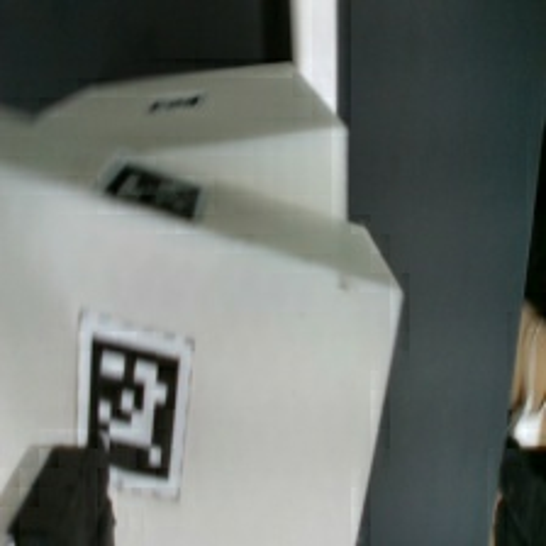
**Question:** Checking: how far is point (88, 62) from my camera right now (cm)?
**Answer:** 23.0cm

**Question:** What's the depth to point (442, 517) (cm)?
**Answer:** 32.6cm

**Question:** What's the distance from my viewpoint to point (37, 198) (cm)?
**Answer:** 8.0cm

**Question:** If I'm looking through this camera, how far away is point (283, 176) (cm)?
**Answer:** 11.4cm

